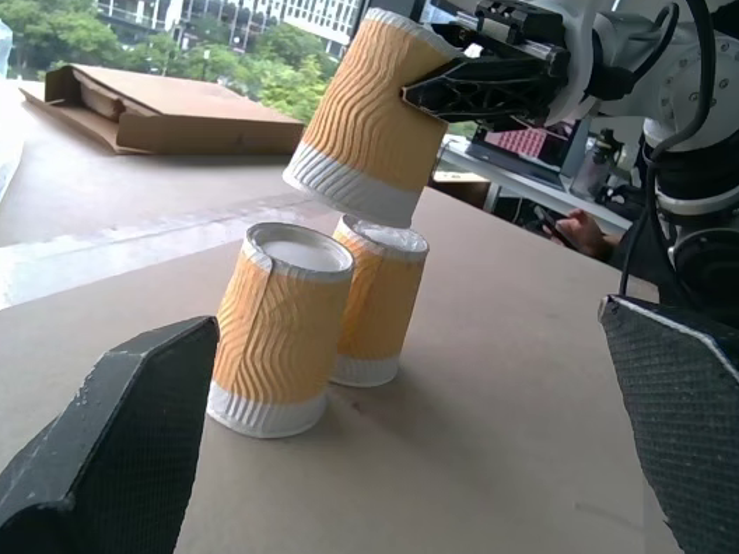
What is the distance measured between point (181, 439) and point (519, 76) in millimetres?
267

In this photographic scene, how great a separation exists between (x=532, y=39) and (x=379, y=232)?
0.436 feet

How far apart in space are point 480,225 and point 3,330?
22.63 inches

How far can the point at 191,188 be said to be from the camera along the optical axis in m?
0.521

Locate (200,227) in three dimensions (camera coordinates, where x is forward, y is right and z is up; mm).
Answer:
(448, -136, 40)

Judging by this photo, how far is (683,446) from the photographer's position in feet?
0.239

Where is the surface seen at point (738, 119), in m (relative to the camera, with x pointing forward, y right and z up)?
(0.349, 0.229, 0.098)

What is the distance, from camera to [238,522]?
0.206 metres

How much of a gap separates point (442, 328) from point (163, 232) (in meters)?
0.223

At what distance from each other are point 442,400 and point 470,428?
0.026 meters

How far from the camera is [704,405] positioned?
2.77 inches

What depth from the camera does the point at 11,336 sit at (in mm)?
258

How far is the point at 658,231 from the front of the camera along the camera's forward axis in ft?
1.361

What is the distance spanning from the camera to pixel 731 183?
0.372 meters

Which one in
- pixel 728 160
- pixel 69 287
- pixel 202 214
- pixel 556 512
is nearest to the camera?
pixel 556 512

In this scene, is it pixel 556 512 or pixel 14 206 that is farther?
pixel 14 206

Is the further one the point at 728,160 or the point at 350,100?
the point at 728,160

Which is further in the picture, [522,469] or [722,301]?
[722,301]

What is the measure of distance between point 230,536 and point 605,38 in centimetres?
31.9

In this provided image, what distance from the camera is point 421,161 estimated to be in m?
0.301

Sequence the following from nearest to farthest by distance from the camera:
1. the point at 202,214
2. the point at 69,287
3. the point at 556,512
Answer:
1. the point at 556,512
2. the point at 69,287
3. the point at 202,214

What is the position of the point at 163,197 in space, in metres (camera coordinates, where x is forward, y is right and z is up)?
(0.480, -0.179, 0.068)

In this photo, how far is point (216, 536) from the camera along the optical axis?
0.197 metres
